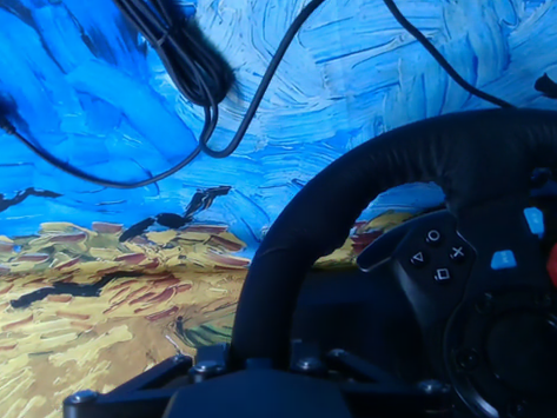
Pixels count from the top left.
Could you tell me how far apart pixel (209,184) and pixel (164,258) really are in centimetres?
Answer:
Approximately 7.2 cm.
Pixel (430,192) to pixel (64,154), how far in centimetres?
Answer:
Approximately 25.7 cm.
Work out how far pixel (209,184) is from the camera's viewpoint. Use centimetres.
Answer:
Approximately 37.7 cm.
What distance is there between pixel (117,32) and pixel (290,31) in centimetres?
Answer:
Approximately 10.9 cm.
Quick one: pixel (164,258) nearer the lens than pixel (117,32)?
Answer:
No.
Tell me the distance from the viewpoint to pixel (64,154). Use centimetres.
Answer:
Approximately 37.1 cm.
